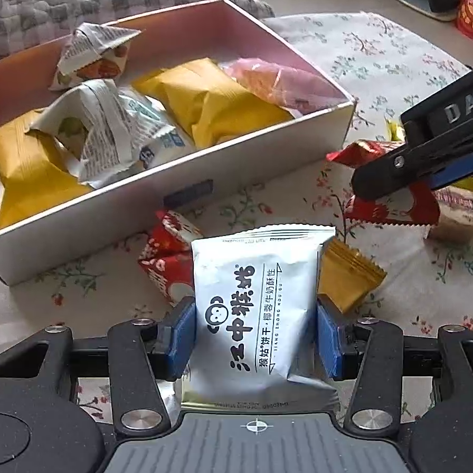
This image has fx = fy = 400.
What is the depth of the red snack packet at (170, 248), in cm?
21.4
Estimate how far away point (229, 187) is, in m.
0.244
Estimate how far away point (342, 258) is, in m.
0.203
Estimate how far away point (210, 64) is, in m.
0.271
